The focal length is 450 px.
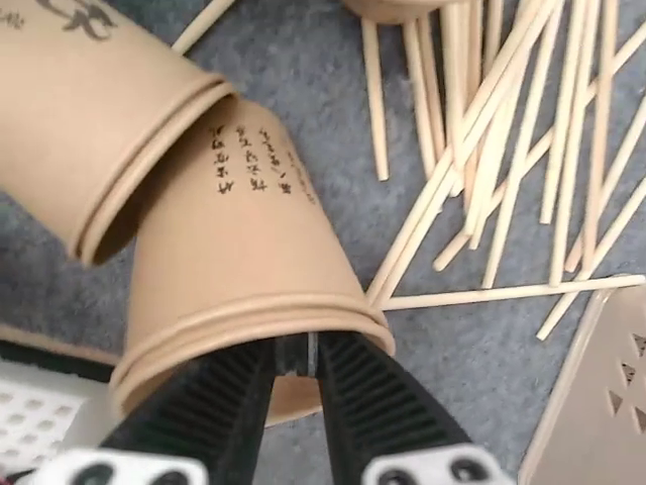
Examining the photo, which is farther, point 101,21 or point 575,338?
point 575,338

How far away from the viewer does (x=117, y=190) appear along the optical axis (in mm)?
114

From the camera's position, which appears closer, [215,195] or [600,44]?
[215,195]

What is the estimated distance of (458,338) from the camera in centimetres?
23.7

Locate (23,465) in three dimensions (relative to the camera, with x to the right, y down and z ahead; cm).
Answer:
(-12.5, 8.9, 18.1)

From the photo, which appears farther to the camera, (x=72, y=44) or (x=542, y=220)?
(x=542, y=220)

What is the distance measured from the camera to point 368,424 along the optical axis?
3.44 inches

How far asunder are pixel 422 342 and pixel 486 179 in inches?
3.40

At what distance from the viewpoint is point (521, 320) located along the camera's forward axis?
0.244m

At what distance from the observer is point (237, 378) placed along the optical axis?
0.099m

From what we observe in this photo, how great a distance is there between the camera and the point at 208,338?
0.306ft

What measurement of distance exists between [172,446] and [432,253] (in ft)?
0.537

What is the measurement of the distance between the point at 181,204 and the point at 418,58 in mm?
125

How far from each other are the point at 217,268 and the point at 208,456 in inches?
1.68

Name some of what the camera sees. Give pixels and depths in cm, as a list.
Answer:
- paper cup [241,243]: 11.3 cm

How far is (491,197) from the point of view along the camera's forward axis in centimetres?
21.6

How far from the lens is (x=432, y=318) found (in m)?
0.230

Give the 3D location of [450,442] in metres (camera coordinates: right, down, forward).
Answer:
(0.021, 0.036, 0.083)
